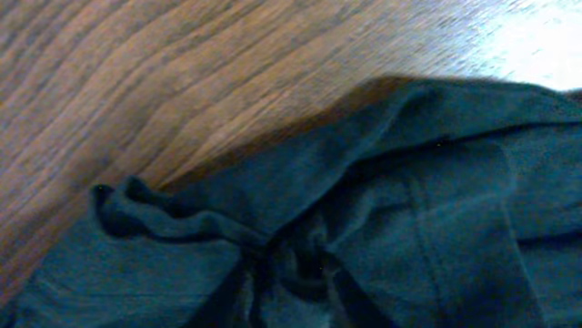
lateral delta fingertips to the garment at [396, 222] Right: 3.1 cm
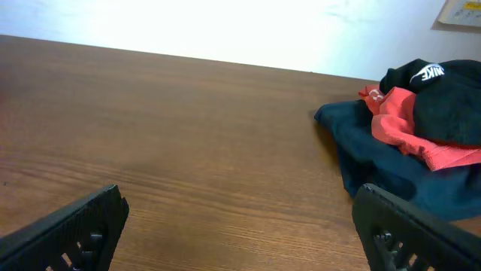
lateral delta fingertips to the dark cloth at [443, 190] Right: 21.4 cm
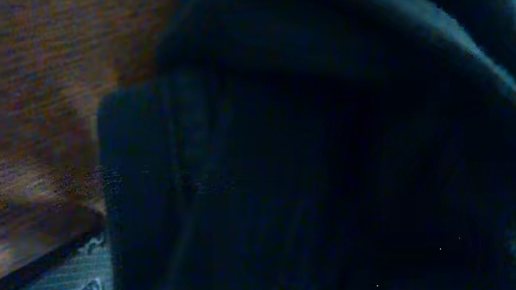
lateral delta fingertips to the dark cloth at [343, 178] Right: 0.8 cm
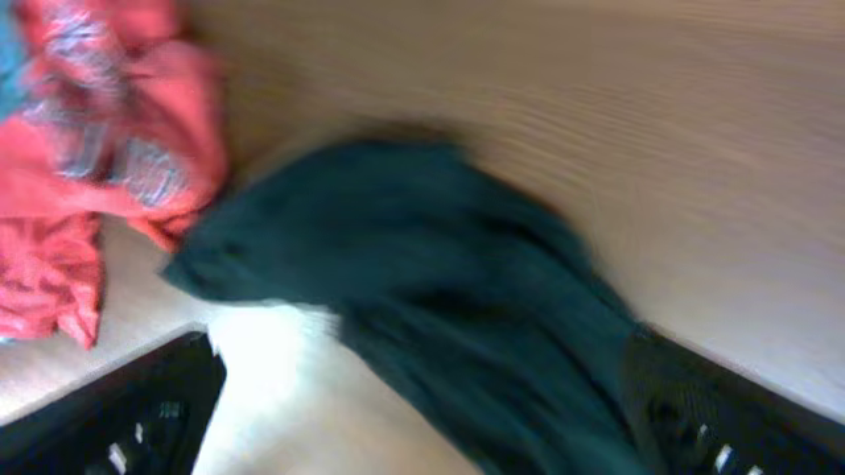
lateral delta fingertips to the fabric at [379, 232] Left: 2.7 cm
